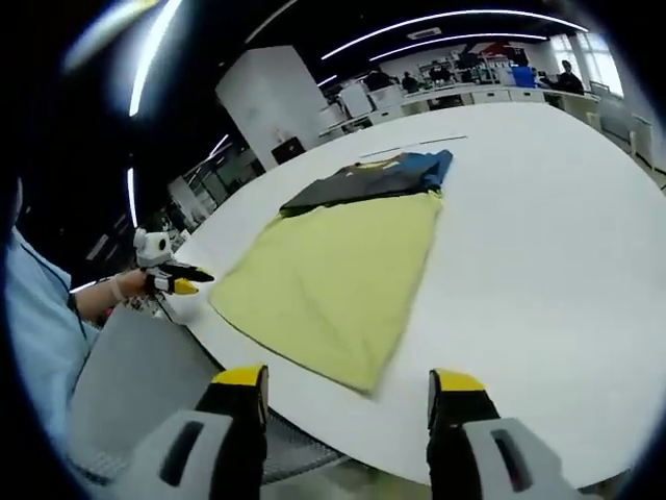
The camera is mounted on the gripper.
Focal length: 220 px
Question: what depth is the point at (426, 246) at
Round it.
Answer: It's roughly 20cm from the lens.

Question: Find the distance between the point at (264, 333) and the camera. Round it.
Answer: 21cm.

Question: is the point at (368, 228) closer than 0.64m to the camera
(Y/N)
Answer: Y

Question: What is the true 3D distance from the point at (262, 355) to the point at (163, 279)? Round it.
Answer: That's roughly 29cm.

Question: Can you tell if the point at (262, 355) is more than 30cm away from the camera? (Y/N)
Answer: N

